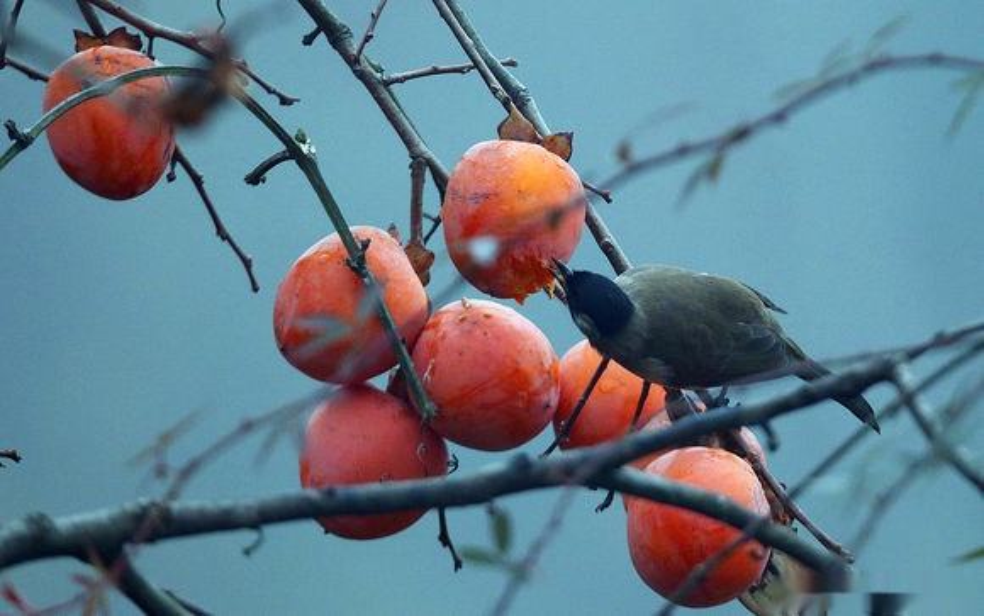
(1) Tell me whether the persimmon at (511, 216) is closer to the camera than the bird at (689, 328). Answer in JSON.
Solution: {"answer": true}
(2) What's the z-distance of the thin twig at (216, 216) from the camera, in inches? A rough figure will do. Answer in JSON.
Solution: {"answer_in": 46}
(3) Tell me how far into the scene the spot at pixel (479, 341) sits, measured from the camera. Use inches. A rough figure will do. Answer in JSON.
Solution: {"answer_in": 40}
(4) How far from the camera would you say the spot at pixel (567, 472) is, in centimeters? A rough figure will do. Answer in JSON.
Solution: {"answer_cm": 69}
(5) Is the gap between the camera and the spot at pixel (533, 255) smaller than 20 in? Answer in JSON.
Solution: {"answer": false}
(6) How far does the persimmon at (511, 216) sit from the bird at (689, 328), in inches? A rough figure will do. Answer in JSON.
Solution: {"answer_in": 13}
